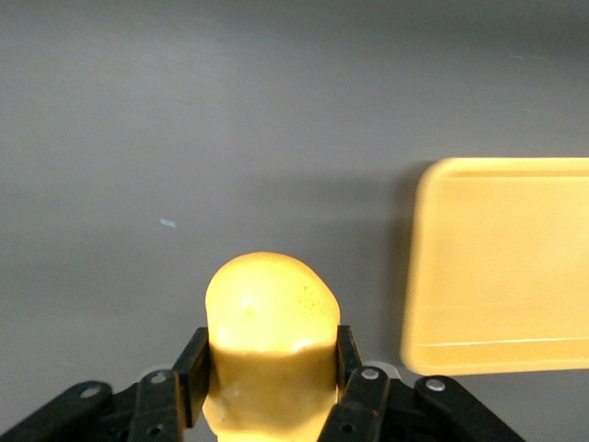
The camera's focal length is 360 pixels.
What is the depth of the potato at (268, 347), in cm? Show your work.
True size ≈ 5.0 cm
Edge pixels: (208, 346), (335, 349)
Size in the image = √((335 - 208)² + (349 - 346)²) = 127 px
Distance from the camera = focal length × true size / size in the image = 360 × 5.0 / 127 = 14.2 cm
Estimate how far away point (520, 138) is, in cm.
37.8
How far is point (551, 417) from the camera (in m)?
0.49
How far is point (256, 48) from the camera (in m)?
0.34
